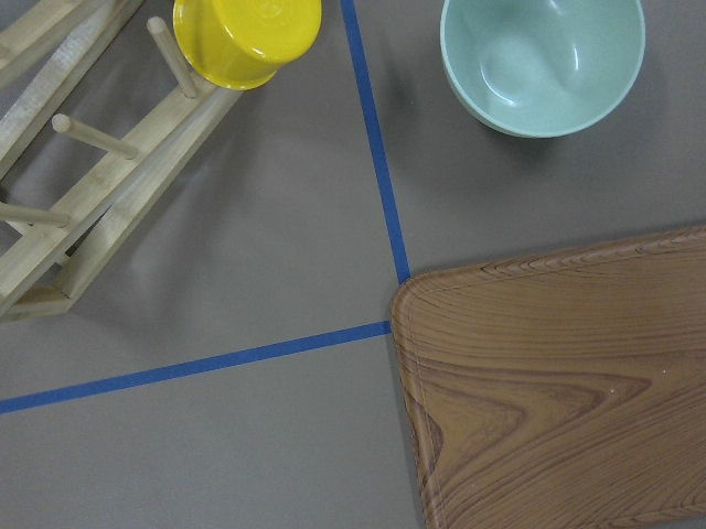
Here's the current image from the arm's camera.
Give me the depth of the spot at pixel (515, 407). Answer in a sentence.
I'd say 38.4 cm.
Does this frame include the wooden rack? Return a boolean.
true
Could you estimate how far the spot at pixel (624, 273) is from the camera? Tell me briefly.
About 38.1 cm.
